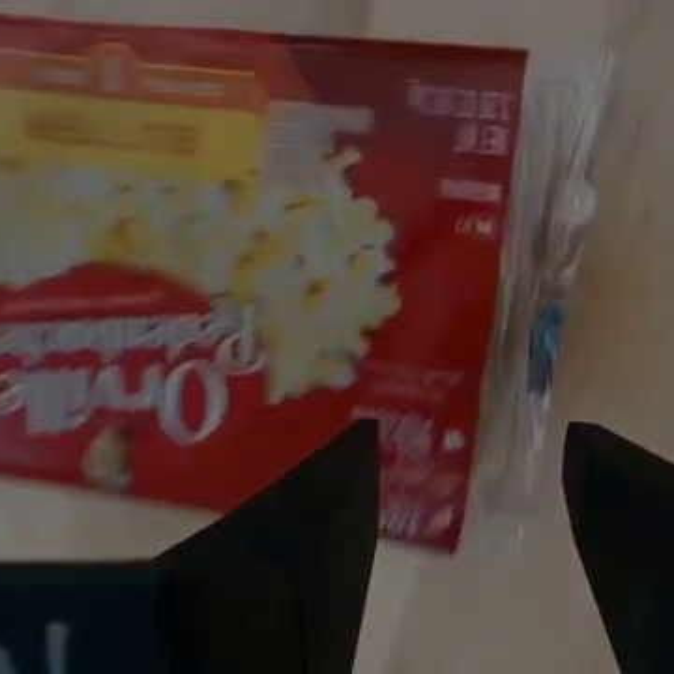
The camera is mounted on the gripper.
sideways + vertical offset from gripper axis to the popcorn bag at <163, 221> 2.6 in left / 1.4 in up.
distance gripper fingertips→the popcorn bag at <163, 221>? Roughly 3.3 in.
